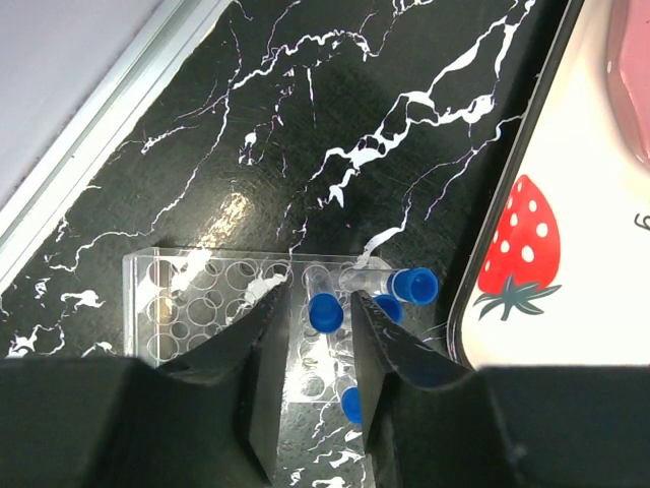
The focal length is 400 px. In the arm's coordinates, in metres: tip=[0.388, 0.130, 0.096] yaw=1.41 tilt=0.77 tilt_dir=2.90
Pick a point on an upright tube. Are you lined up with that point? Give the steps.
Upright tube: pixel (325, 311)
Spot straight below the gripper: (321, 299)
Gap right in the picture ≈ 0.001 m
Gap up in the picture ≈ -0.003 m
Picture right, in the arm's axes = (cos(yaw), sin(yaw)) = (cos(1.41), sin(1.41)) = (0.160, 0.987)
Picture up, in the arm's axes = (-sin(yaw), cos(yaw)) = (-0.987, 0.160)
Move = gap right × picture right + gap up × picture up = 0.001 × (0.160, 0.987) + (-0.003) × (-0.987, 0.160) = (0.003, 0.001) m
Goal = tip + move = (0.388, 0.130) + (0.003, 0.001) = (0.391, 0.131) m
Length of the move = √(0.003² + 0.001²) = 0.003 m
Lined up (within 0.02 m)? 0.003 < 0.02, so yes
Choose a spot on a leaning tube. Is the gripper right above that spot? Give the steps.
Leaning tube: pixel (392, 281)
Spot straight below the gripper: (321, 299)
Gap right in the picture ≈ 0.027 m
Gap up in the picture ≈ 0.006 m
Picture right, in the arm's axes = (cos(yaw), sin(yaw)) = (cos(1.41), sin(1.41)) = (0.160, 0.987)
Picture up, in the arm's axes = (-sin(yaw), cos(yaw)) = (-0.987, 0.160)
Move = gap right × picture right + gap up × picture up = 0.027 × (0.160, 0.987) + 0.006 × (-0.987, 0.160) = (-0.002, 0.028) m
Goal = tip + move = (0.388, 0.130) + (-0.002, 0.028) = (0.386, 0.158) m
Length of the move = √((-0.002)² + 0.028²) = 0.028 m
Lined up (within 0.02 m)? 0.028 ≥ 0.02, so no
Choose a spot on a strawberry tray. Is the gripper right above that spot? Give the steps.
Strawberry tray: pixel (569, 255)
Spot straight below the gripper: (321, 299)
Gap right in the picture ≈ 0.156 m
Gap up in the picture ≈ 0.008 m
Picture right, in the arm's axes = (cos(yaw), sin(yaw)) = (cos(1.41), sin(1.41)) = (0.160, 0.987)
Picture up, in the arm's axes = (-sin(yaw), cos(yaw)) = (-0.987, 0.160)
Move = gap right × picture right + gap up × picture up = 0.156 × (0.160, 0.987) + 0.008 × (-0.987, 0.160) = (0.017, 0.155) m
Goal = tip + move = (0.388, 0.130) + (0.017, 0.155) = (0.405, 0.285) m
Length of the move = √(0.017² + 0.155²) = 0.156 m
Lined up (within 0.02 m)? 0.156 ≥ 0.02, so no
